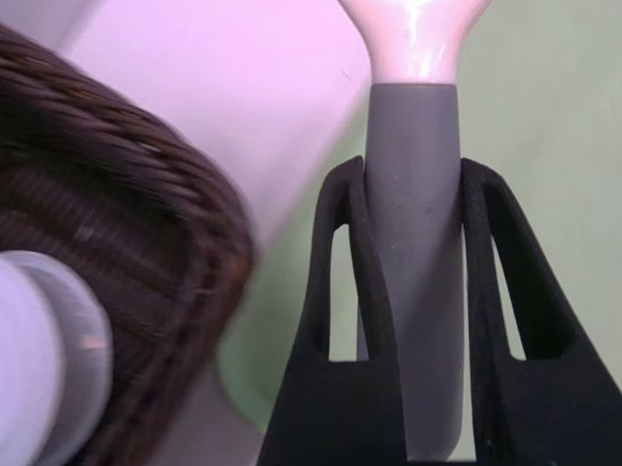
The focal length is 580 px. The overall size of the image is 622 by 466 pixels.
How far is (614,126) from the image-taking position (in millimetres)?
237

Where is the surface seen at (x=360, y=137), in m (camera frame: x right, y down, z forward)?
(0.024, -0.045, 0.268)

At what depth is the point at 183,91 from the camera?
29.7cm

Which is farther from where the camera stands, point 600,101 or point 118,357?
point 118,357

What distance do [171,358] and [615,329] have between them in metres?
0.173

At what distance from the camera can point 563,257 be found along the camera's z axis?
23.8 centimetres

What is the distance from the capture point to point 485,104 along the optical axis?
253mm

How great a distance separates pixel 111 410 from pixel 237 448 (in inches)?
2.34

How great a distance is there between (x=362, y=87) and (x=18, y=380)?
0.643 ft

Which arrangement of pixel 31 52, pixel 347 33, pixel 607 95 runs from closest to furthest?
pixel 31 52, pixel 607 95, pixel 347 33

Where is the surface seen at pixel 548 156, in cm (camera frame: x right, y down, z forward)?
(10.4, -3.3, 24.3)

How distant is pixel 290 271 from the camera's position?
0.267 m

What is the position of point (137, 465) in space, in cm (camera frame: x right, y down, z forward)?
(-5.0, 6.8, 17.9)

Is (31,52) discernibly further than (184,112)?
No

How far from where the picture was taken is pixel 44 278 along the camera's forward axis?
27.3 cm

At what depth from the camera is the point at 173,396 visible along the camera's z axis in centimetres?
17.9

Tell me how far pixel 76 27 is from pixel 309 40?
0.129 m

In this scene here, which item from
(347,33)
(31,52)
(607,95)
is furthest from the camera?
(347,33)

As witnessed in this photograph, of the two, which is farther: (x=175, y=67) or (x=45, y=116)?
(x=175, y=67)

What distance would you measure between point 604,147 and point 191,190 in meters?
0.174

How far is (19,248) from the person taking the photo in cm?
30.0

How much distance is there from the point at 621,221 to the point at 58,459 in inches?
10.05

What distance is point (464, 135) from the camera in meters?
0.254
